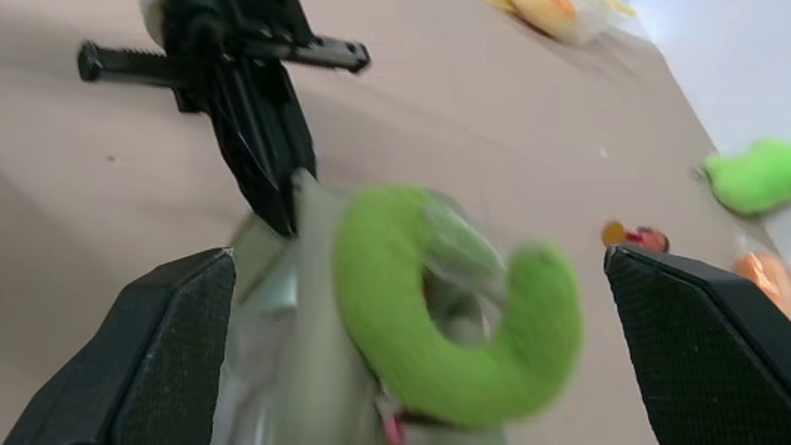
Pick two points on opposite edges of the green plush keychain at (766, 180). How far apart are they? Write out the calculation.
True size ≈ 7.3 cm
Edges: (754, 144), (775, 207)
Apparent size = √((775 − 754)² + (207 − 144)²) = 66 px
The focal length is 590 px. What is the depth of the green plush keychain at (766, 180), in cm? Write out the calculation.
Depth = focal length × true size / apparent size = 590 × 7.3 / 66 = 65.3 cm
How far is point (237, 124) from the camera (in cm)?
21.6
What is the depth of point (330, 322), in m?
0.148
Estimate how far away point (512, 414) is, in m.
0.127
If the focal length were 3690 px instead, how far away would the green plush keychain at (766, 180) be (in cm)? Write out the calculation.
Depth = focal length × true size / apparent size = 3690 × 7.3 / 66 = 408.1 cm
